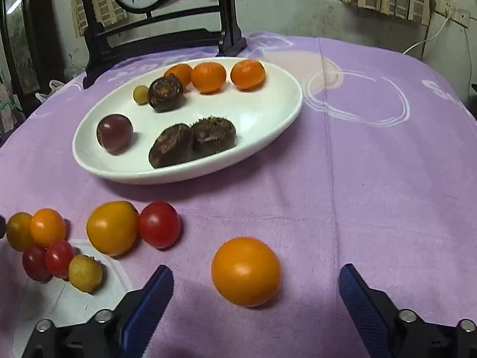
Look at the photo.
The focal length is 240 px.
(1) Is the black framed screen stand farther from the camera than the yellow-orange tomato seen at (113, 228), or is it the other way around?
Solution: The black framed screen stand sits farther back.
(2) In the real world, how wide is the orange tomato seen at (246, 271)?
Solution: Just about 3.7cm.
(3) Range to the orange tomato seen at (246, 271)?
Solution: It's about 11.2cm away.
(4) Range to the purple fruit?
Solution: The depth is 19.1cm.
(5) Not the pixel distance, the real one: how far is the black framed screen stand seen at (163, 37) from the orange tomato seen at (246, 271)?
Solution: Around 49.3cm, point to point.
